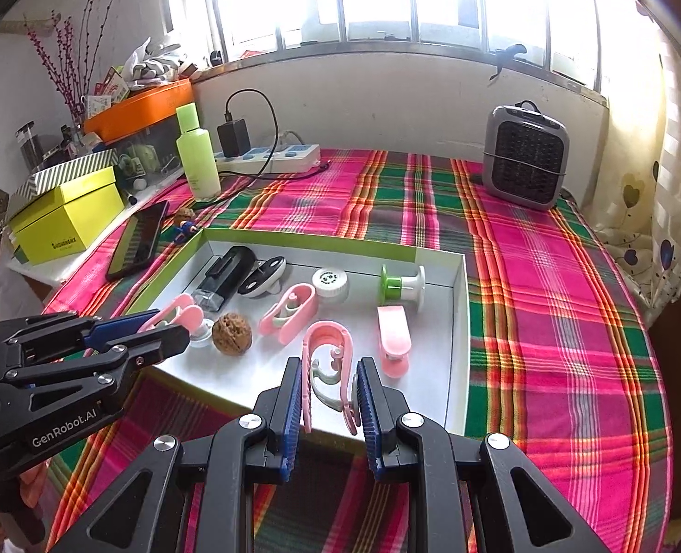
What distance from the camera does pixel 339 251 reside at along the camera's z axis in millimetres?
231

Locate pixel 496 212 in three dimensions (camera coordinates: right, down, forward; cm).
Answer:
(19.5, -8.2, 31.4)

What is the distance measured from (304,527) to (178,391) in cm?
12.2

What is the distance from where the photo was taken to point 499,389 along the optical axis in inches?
6.06

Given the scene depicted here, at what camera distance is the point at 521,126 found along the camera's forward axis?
0.864 feet

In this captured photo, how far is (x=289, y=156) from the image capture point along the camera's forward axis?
0.42 metres

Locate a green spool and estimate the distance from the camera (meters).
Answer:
(399, 283), 0.194 meters

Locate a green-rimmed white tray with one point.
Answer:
(454,337)

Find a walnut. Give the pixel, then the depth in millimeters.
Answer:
[232,333], 175 millimeters

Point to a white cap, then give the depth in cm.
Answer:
(329,283), 20.8 cm

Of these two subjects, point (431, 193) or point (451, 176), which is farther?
point (451, 176)

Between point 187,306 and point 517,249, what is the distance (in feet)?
0.99

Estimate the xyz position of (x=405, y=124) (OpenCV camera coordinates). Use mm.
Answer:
(133, -308, 509)

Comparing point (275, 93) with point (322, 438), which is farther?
point (275, 93)

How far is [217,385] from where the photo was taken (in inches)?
6.69

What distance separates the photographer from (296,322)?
0.630 ft

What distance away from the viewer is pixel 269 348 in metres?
0.19

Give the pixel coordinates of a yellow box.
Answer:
(68, 216)

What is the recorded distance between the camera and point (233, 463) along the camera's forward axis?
57 mm

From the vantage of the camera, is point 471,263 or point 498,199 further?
point 498,199

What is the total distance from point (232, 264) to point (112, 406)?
167 millimetres

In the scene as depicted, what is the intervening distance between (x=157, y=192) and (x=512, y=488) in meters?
0.63
